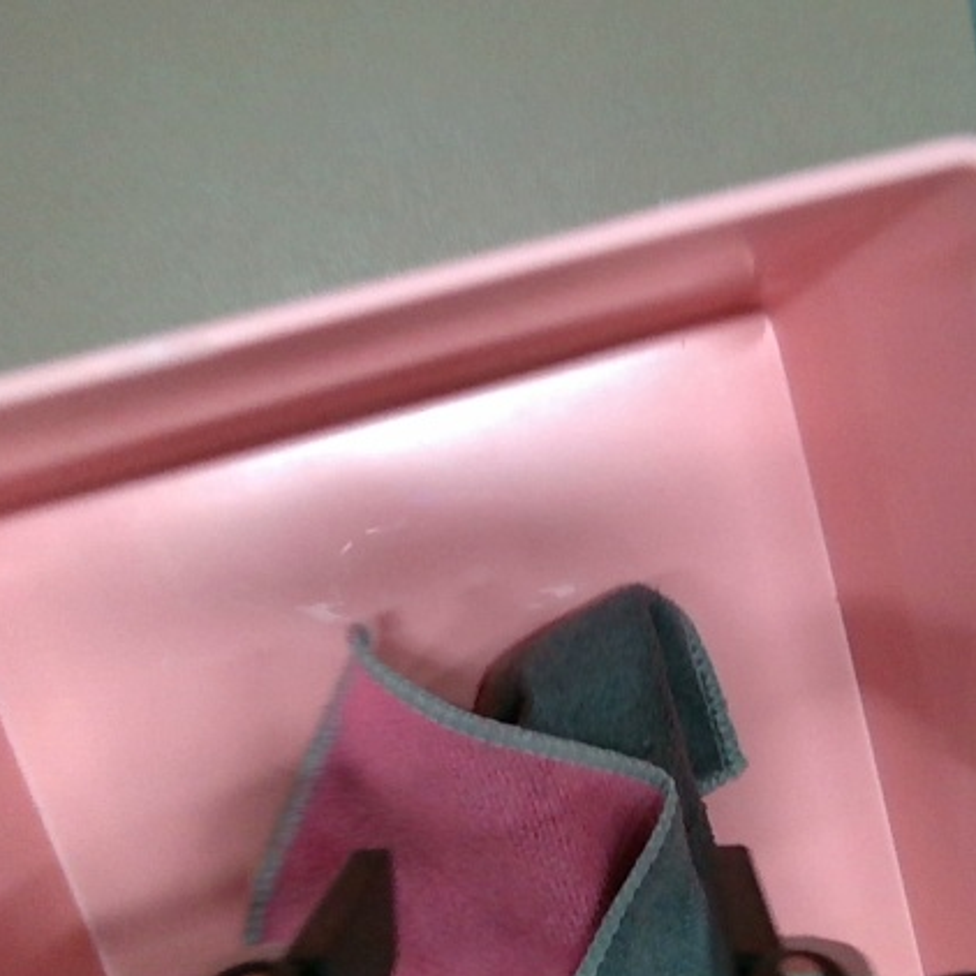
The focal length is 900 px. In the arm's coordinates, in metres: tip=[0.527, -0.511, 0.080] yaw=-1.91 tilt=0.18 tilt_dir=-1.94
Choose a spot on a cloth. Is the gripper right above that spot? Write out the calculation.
Cloth: at (563, 970)
Where the gripper would land: (551, 880)
Gap right in the image: about 0.000 m
Gap up in the image: about -0.013 m
Image right, in the arm's axes = (cos(yaw), sin(yaw)) = (cos(-1.91), sin(-1.91)) = (-0.333, -0.943)
Image up, in the arm's axes = (-sin(yaw), cos(yaw)) = (0.943, -0.333)
Move = gap right * image right + gap up * image up = 0.000 * (-0.333, -0.943) + (-0.013) * (0.943, -0.333) = (-0.012, 0.004) m
Goal = tip + move = (0.527, -0.511) + (-0.012, 0.004) = (0.515, -0.507) m
Distance to move = sqrt((-0.012)^2 + 0.004^2) = 0.013 m
Lined up (within 0.02 m)? 0.013 < 0.02, so yes
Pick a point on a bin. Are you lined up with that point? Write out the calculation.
Bin: at (778, 403)
Where the gripper would land: (551, 880)
Gap right in the image: about 0.075 m
Gap up in the image: about 0.091 m
Image right, in the arm's axes = (cos(yaw), sin(yaw)) = (cos(-1.91), sin(-1.91)) = (-0.333, -0.943)
Image up, in the arm's axes = (-sin(yaw), cos(yaw)) = (0.943, -0.333)
Move = gap right * image right + gap up * image up = 0.075 * (-0.333, -0.943) + 0.091 * (0.943, -0.333) = (0.061, -0.101) m
Goal = tip + move = (0.527, -0.511) + (0.061, -0.101) = (0.588, -0.612) m
Distance to move = sqrt(0.061^2 + (-0.101)^2) = 0.118 m
Lined up (within 0.02 m)? 0.118 >= 0.02, so no
